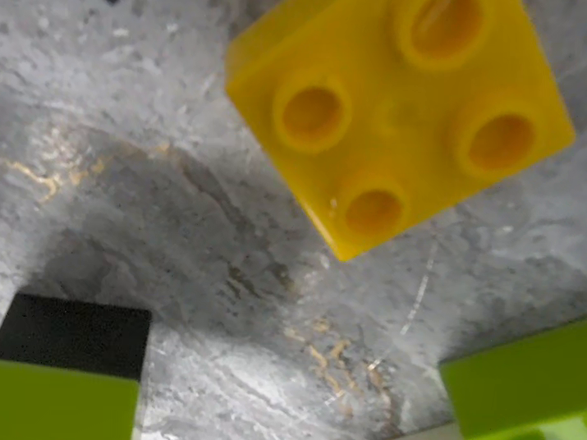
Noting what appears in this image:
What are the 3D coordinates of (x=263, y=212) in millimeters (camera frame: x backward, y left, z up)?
(-106, 6, 1)

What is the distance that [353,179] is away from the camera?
82 mm

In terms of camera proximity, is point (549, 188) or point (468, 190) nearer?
point (468, 190)

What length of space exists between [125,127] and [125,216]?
17 mm

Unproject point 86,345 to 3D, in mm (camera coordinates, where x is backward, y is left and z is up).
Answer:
(-100, 40, -23)

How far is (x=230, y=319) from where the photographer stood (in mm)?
117

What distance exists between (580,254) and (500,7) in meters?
0.057

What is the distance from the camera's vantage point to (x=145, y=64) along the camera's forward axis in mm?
90

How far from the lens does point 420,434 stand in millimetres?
139

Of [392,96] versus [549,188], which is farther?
[549,188]

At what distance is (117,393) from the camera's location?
0.091 m

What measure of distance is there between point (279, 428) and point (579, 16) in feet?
0.305

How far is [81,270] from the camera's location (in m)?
0.108

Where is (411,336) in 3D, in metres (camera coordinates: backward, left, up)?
(-0.124, -0.023, -0.023)

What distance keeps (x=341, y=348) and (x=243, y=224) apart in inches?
1.43

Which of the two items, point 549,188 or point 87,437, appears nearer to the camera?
point 87,437

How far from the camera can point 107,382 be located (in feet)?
0.305

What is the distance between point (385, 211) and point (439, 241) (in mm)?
29

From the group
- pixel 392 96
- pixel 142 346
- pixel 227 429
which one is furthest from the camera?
pixel 227 429

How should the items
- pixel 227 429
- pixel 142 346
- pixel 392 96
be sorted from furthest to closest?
pixel 227 429 > pixel 142 346 > pixel 392 96

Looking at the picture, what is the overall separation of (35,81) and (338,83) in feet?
0.163

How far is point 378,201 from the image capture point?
0.286ft

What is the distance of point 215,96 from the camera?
0.308 feet
